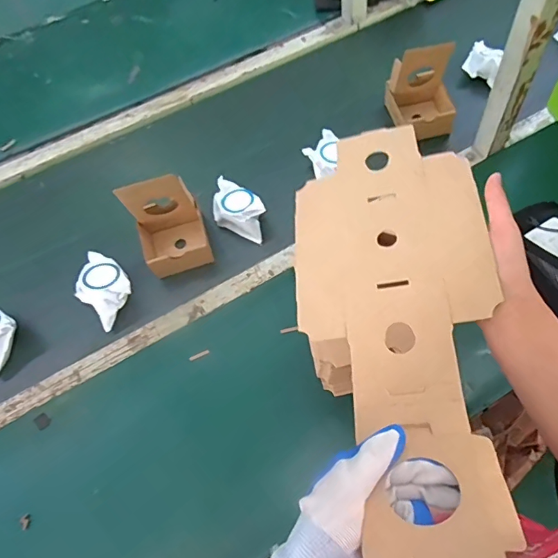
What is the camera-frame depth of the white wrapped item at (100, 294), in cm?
70.5
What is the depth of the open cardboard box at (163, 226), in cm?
70.8
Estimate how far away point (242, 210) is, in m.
0.740
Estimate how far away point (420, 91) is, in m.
0.749
